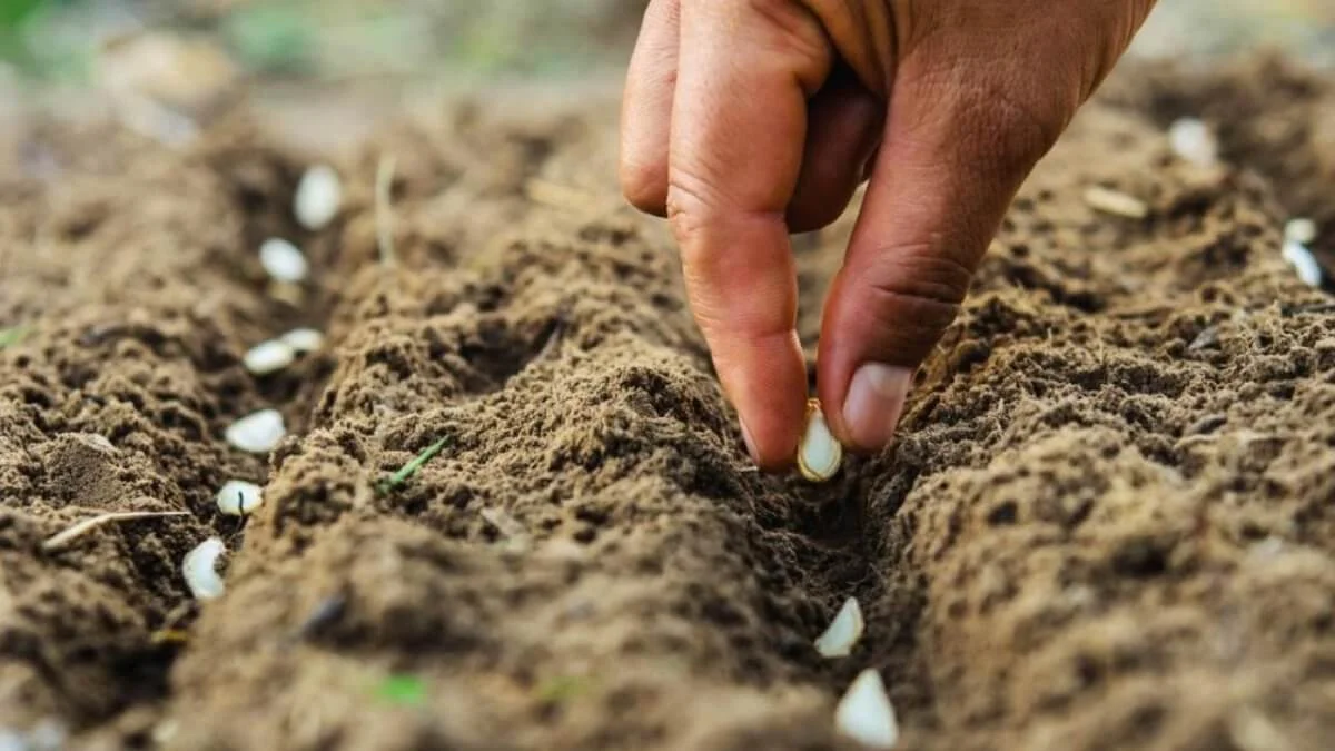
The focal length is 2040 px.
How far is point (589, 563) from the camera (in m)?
0.313
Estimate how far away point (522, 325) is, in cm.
40.9
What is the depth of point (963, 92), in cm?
33.7
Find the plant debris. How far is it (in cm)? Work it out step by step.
Position in the image: (99, 523)
Edges: (41, 544), (188, 512)
Size in the image = sqrt((188 - 41)^2 + (544 - 512)^2) = 150 px
True size: about 2.5 cm
Distance from the camera = focal length * true size / size in the image = 2040 * 2.5 / 150 = 34.0 cm
